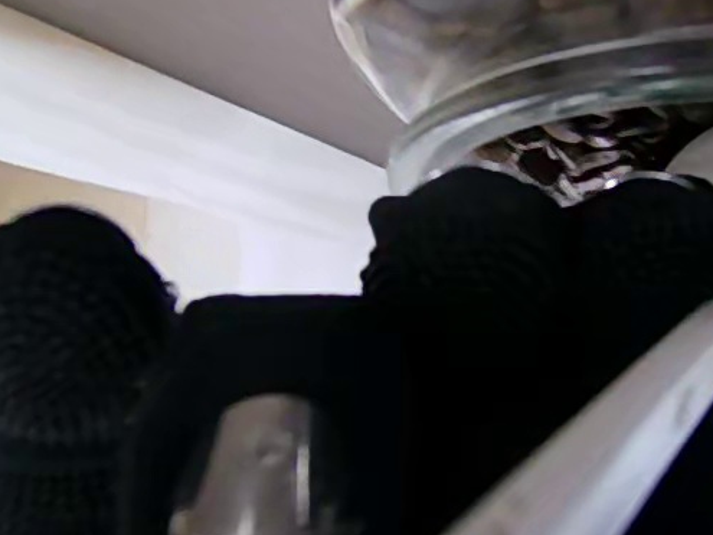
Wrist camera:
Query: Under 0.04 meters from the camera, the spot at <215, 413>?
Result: No
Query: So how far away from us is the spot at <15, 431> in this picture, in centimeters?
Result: About 7.3 centimeters.
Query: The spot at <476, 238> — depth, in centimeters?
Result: It's roughly 7.2 centimeters from the lens.
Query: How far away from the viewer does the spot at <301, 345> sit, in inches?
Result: It's 2.6 inches away.
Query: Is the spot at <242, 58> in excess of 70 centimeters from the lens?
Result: No
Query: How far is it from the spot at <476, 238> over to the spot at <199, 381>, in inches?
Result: Roughly 1.1 inches.
